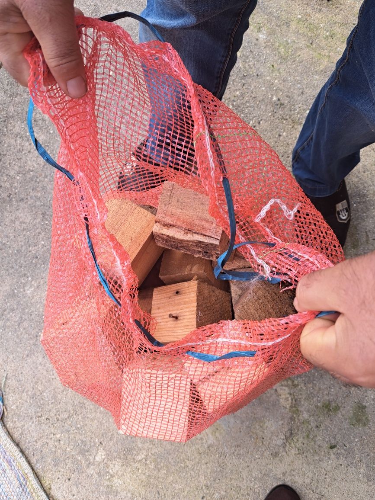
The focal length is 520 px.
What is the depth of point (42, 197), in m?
0.99
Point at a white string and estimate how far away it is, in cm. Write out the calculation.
Position in the image: (281, 206)
Edges: (258, 213), (298, 207)
Apparent size = √((298 − 258)² + (213 − 207)²) = 40 px
Real size ≈ 4.7 cm
Distance from the camera = focal length × real size / apparent size = 520 × 4.7 / 40 = 61.1 cm
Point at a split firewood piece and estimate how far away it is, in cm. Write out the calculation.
Position in the image: (133, 234)
Edges: (116, 199), (150, 270)
Apparent size = √((150 − 116)² + (270 − 199)²) = 79 px
Real size ≈ 10.5 cm
Distance from the camera = focal length × real size / apparent size = 520 × 10.5 / 79 = 69.1 cm
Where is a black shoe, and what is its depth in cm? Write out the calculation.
Position in the image: (335, 211)
Edges: (331, 194), (343, 246)
Apparent size = √((343 − 331)² + (246 − 194)²) = 53 px
Real size ≈ 9.0 cm
Distance from the camera = focal length × real size / apparent size = 520 × 9.0 / 53 = 88.3 cm
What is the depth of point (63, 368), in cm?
68.0
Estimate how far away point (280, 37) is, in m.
1.02
